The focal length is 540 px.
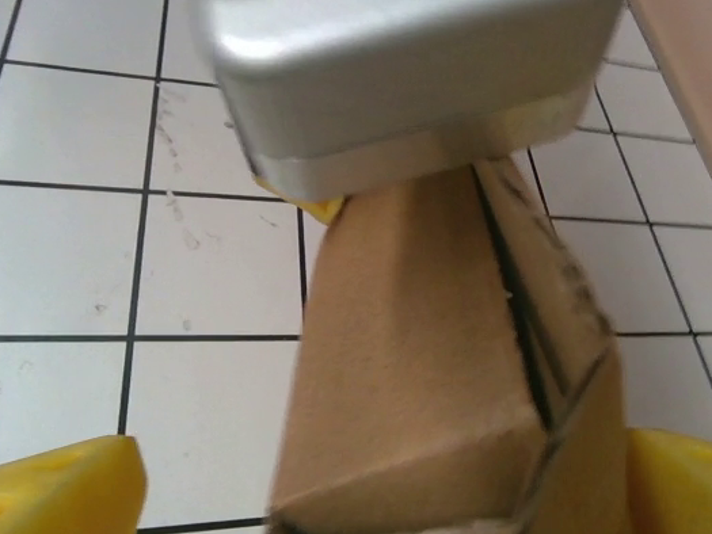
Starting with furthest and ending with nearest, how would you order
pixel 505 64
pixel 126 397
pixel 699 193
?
1. pixel 699 193
2. pixel 126 397
3. pixel 505 64

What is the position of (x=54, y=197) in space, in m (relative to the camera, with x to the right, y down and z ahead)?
(-0.185, -0.043, 0.329)

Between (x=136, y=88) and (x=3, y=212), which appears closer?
(x=3, y=212)

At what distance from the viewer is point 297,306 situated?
0.337 m

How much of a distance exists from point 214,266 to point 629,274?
1.037 feet

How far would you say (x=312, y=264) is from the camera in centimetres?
35.2

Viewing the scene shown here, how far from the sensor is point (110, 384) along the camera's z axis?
288mm

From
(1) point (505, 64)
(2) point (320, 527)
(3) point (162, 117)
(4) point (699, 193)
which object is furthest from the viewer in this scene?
(4) point (699, 193)

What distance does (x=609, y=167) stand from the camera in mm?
472

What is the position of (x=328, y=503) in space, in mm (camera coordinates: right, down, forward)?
(-4, 34, 76)

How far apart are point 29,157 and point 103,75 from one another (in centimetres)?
8.5

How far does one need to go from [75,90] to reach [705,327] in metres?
0.500

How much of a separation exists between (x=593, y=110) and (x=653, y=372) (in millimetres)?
258

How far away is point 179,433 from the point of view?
28.5 cm

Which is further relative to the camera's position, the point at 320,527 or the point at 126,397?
the point at 126,397

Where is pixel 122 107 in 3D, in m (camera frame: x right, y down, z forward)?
(-0.162, -0.110, 0.371)

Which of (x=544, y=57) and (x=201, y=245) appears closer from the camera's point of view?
(x=544, y=57)

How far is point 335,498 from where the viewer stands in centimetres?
7.5

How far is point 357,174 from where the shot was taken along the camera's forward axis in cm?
6.2

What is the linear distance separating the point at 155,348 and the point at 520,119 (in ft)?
0.929

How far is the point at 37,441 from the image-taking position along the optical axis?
10.52 inches

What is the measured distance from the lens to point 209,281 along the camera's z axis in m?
0.329

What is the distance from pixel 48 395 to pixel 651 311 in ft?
1.343
